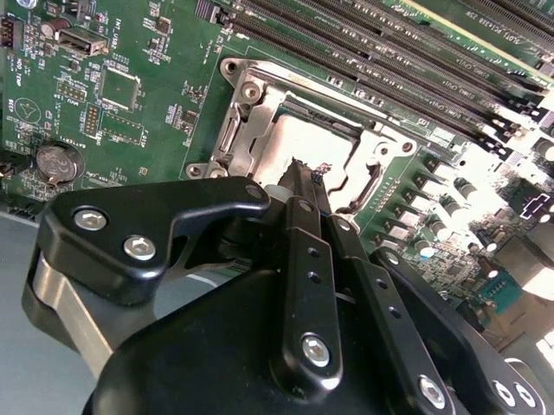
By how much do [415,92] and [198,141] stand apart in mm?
107

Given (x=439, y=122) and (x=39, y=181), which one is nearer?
(x=439, y=122)

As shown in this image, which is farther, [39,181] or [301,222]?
[39,181]

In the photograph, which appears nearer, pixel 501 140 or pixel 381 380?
pixel 381 380

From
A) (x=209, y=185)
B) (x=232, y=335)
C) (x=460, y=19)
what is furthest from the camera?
(x=460, y=19)

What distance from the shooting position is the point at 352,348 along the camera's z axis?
0.076 m

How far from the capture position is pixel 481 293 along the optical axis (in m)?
0.223

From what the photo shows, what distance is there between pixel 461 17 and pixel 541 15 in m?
0.032

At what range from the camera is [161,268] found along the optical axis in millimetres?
71

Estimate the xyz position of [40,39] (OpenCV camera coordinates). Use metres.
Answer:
(-0.104, -0.073, 0.149)

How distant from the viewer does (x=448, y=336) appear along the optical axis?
93mm

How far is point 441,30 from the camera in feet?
0.467

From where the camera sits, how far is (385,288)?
0.093 m

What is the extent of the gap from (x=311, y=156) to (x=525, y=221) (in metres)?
0.134

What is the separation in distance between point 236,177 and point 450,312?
0.078 metres

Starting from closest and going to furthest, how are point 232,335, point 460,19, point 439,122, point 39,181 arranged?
point 232,335 < point 460,19 < point 439,122 < point 39,181

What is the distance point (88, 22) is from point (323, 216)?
0.424ft

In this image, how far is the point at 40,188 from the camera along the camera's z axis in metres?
0.188

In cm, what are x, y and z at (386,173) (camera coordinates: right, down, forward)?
(5.8, -1.7, 18.0)

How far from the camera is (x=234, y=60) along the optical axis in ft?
0.498

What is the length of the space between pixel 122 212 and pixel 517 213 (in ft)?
0.629

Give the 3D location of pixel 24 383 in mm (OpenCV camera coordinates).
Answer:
(-97, 69, 130)

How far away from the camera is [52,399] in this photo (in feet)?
0.426
